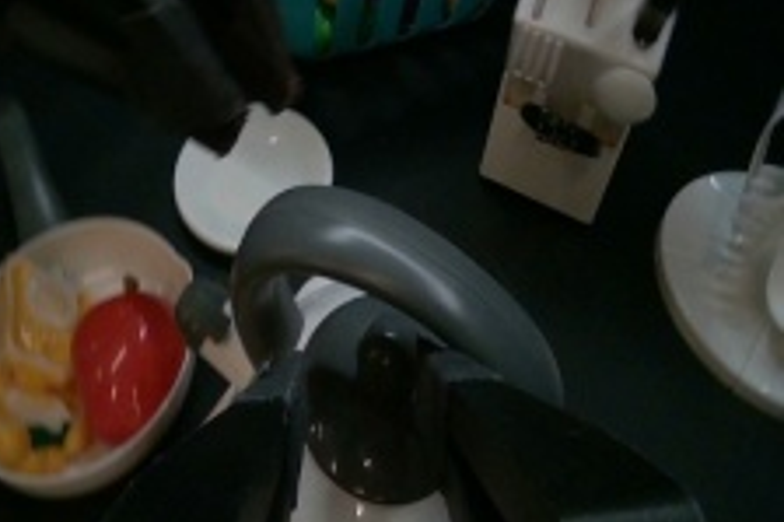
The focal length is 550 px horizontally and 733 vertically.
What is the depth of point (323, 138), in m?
0.40
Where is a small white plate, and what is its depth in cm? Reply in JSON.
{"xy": [218, 197], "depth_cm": 35.9}
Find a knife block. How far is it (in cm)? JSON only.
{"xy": [589, 82], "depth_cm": 27.8}
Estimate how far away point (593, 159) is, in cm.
32.2
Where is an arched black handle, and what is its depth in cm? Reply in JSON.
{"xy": [351, 236], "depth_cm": 13.6}
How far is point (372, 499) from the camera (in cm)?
16.9
